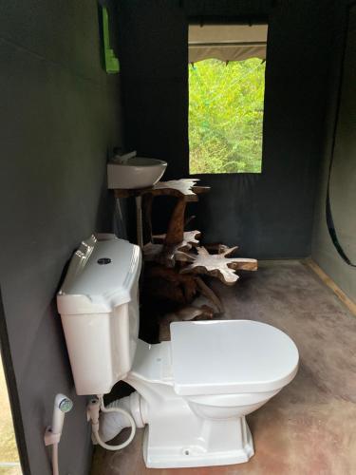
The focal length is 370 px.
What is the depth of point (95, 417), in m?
1.48
